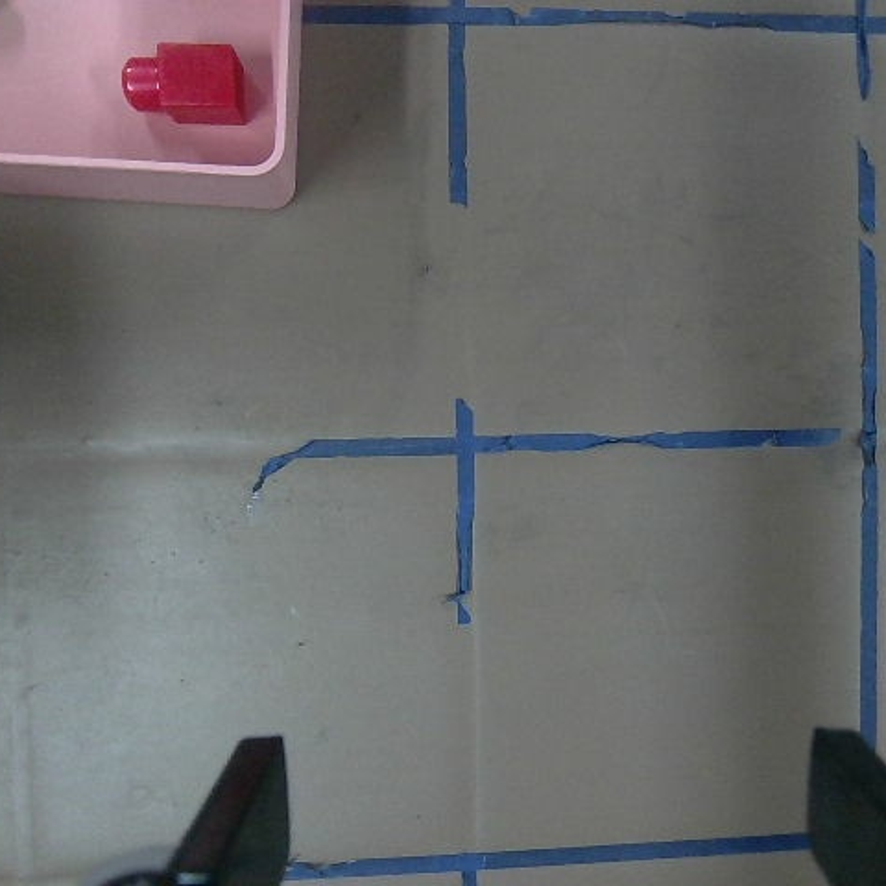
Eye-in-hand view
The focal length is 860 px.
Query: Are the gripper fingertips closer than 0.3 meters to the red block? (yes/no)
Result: no
